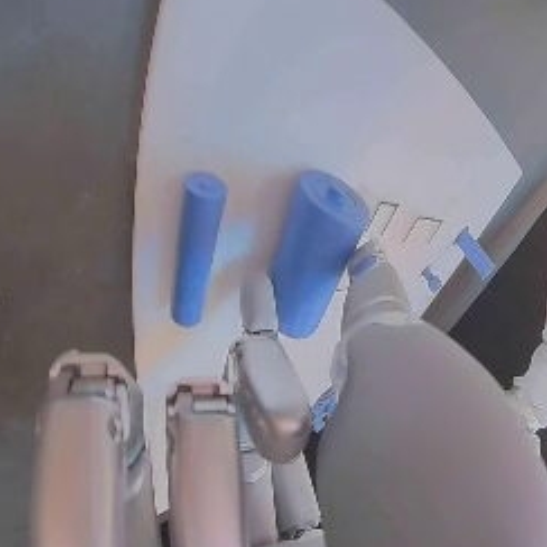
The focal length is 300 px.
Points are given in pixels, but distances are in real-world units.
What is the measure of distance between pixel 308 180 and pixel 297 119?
20 millimetres

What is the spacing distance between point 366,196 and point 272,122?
75mm

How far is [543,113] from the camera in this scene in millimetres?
220

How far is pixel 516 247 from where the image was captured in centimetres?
59.6

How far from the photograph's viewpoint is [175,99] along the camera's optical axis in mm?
88

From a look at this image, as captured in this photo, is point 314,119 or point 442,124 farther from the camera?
point 442,124

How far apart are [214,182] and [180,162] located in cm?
1.3

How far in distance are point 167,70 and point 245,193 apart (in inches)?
2.02

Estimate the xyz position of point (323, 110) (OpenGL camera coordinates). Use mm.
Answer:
(18, 53, -118)

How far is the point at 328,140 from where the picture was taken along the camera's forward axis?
0.420 ft

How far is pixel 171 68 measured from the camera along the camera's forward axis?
82 mm

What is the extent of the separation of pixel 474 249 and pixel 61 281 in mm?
304

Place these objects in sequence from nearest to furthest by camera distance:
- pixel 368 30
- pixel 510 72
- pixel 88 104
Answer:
pixel 88 104 → pixel 368 30 → pixel 510 72

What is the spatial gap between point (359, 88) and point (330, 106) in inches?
0.58

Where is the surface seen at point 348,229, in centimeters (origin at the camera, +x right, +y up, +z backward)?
(2.9, 1.4, -11.6)

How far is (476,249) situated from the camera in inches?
9.67

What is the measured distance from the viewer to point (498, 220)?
13.66 inches

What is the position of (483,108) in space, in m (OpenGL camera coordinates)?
(0.135, 0.098, -0.168)

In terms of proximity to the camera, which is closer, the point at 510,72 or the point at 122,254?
the point at 122,254

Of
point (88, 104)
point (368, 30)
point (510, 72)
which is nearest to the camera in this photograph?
point (88, 104)

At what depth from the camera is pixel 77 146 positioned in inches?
3.20

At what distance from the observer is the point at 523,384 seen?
0.300 meters

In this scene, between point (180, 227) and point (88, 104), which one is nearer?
point (88, 104)
